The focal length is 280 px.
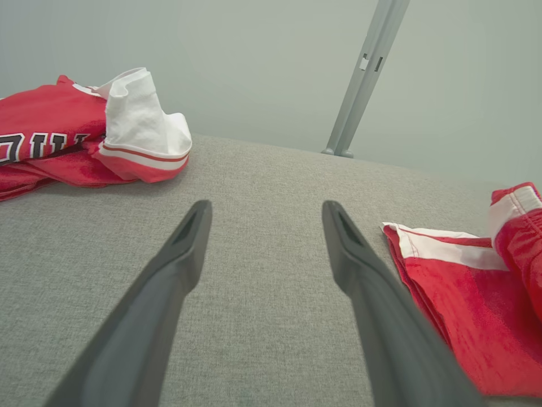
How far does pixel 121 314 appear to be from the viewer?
0.062m

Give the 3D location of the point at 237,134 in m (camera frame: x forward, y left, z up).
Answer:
(0.749, 0.093, 0.190)

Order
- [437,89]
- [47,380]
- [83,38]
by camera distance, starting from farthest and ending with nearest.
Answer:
[437,89]
[83,38]
[47,380]

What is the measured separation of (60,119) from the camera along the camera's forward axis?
0.232 m

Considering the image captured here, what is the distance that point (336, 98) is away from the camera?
714 mm

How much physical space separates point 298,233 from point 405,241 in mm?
104

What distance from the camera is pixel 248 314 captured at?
8.14 inches

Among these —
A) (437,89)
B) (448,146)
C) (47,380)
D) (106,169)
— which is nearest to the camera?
(47,380)

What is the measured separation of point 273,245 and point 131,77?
0.193 m

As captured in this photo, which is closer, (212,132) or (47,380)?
(47,380)

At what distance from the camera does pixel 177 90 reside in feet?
2.173

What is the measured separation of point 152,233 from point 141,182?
0.078m

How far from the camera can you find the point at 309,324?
21.2cm

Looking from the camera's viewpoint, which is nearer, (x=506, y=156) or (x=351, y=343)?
(x=351, y=343)

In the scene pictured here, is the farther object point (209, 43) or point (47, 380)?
point (209, 43)

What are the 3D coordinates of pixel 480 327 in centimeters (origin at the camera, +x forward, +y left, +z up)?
(22.4, -16.8, -9.9)

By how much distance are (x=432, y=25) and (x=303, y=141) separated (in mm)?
406

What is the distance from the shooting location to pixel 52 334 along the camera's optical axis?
0.167 meters

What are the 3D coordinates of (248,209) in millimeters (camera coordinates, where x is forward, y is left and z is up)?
(295, 25, -6)

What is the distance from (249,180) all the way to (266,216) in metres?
0.070

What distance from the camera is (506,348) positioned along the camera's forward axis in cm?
21.3

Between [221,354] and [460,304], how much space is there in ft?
0.662

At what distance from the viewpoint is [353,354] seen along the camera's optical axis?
20.3cm
